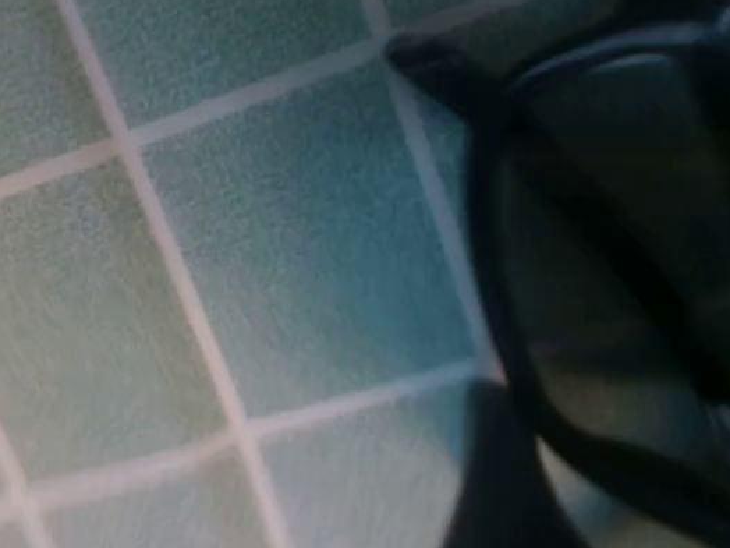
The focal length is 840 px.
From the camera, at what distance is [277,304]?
0.441 feet

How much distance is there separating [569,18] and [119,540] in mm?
112

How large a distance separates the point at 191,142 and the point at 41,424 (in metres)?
0.054

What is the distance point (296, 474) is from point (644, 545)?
58 millimetres

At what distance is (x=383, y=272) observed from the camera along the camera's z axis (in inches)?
5.22

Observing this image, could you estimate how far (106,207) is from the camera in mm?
134

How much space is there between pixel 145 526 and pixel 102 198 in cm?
5.6

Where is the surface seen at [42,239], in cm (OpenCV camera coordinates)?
(-5.2, -0.6, 13.6)

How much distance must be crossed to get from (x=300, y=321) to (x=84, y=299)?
1.39 inches

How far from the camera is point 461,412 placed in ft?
0.446

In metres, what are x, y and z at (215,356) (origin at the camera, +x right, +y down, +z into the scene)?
(-0.024, 0.013, 0.137)

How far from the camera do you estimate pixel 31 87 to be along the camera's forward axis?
0.436 feet

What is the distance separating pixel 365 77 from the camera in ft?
0.421

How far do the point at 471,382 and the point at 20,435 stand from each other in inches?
3.01

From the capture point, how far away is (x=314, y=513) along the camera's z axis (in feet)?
0.461

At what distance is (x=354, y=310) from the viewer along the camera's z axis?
0.439ft

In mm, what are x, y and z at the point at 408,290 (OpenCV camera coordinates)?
(7, 3, 133)

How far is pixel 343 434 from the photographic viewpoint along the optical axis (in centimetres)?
13.7
